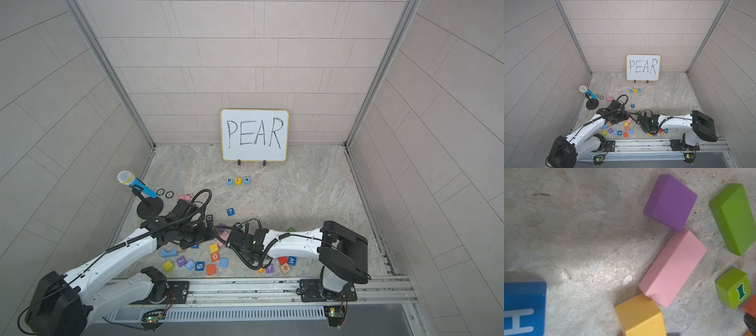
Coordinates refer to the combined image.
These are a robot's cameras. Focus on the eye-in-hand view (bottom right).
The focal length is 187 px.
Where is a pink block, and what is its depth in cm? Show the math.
Position in the image: (673, 267)
Endpoints: (651, 297), (695, 235)
Span in the image = √((695 − 651)² + (297 − 235)²) = 76 px
True span ≈ 5.7 cm
Depth = focal length × true span / span in the image = 187 × 5.7 / 76 = 14.0 cm
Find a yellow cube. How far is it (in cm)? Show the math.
Position in the image: (641, 325)
Endpoints: (622, 334), (663, 317)
Span in the image = √((663 − 622)² + (334 − 317)²) = 44 px
True span ≈ 3.1 cm
Depth = focal length × true span / span in the image = 187 × 3.1 / 44 = 13.2 cm
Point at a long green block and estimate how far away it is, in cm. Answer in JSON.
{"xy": [734, 218], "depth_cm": 16.3}
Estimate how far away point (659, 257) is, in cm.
15.2
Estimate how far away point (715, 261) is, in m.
0.189
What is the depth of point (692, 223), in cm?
16.3
